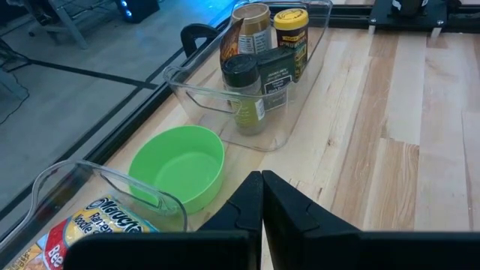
Where would you grab the packet @ [106, 217], its right or left side, to pull it out toward the nearest side edge of the image?
Left.
Suppose another picture is butted against this photo's left edge. Is the packet @ [106, 217] nearer that shared border than the opposite edge?
Yes.
